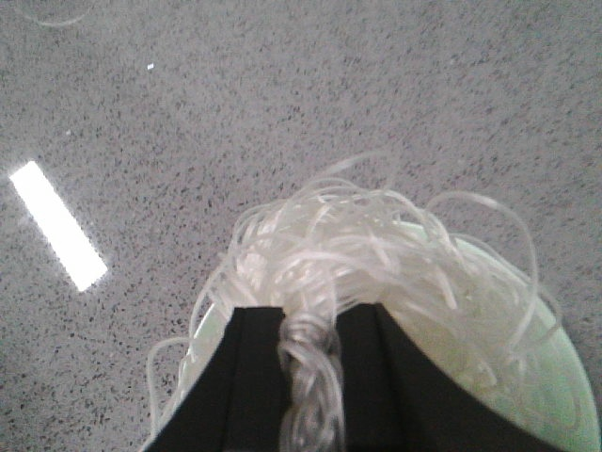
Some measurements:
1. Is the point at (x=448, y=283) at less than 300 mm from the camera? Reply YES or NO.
YES
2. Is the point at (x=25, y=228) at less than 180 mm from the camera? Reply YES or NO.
NO
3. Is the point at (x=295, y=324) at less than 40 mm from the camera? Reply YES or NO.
NO
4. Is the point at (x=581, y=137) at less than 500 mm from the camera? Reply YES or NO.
YES
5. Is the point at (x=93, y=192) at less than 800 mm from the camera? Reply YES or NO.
YES
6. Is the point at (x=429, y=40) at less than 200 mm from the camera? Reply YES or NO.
NO
